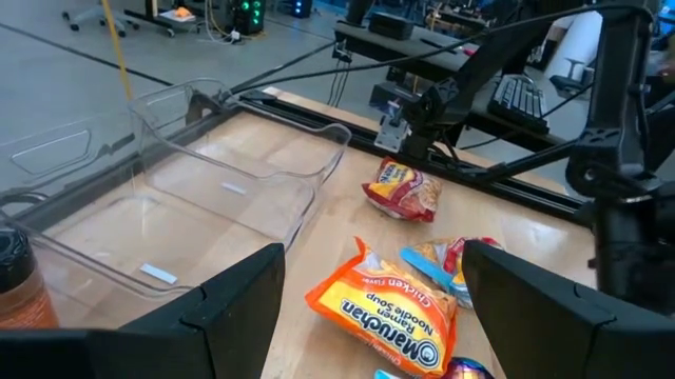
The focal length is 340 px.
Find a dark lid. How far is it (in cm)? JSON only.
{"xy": [17, 259], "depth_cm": 21.2}
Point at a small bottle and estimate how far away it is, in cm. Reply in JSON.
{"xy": [26, 310], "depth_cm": 22.9}
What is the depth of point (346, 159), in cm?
63.8
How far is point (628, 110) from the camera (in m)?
0.366
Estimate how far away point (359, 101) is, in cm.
345.7
